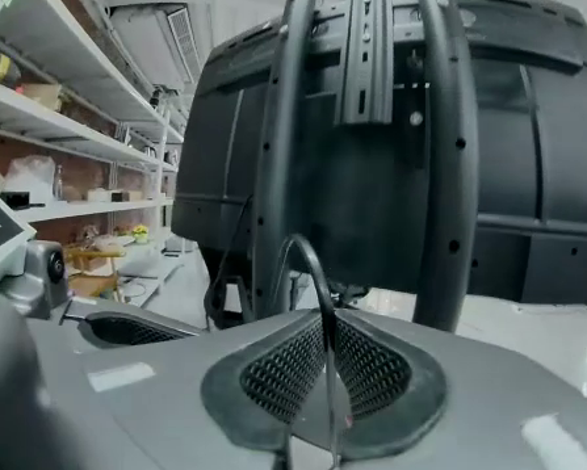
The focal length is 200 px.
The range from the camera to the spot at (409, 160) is 22.4cm.
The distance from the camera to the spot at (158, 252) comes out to 199.0cm.
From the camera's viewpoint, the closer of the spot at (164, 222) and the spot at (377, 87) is the spot at (377, 87).
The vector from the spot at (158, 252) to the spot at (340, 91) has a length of 235.1cm.
